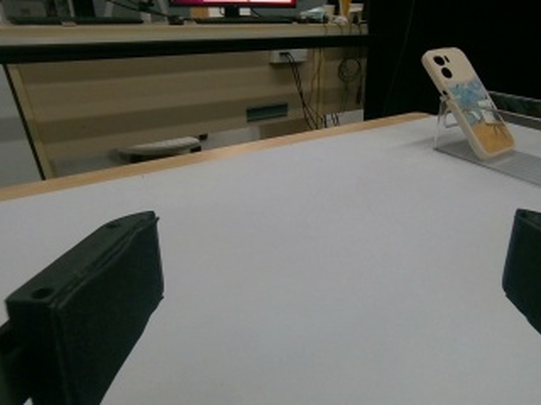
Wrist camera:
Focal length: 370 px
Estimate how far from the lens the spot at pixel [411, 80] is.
roughly 1.416 m
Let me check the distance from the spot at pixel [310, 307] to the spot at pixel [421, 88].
roughly 1.379 m
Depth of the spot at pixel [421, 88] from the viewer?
roughly 1.387 m
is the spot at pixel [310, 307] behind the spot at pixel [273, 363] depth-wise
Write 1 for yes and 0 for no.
1
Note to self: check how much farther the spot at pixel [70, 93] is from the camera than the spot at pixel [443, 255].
roughly 1.009 m
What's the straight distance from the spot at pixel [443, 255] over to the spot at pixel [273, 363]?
roughly 0.165 m
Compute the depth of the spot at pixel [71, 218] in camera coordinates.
roughly 0.353 m
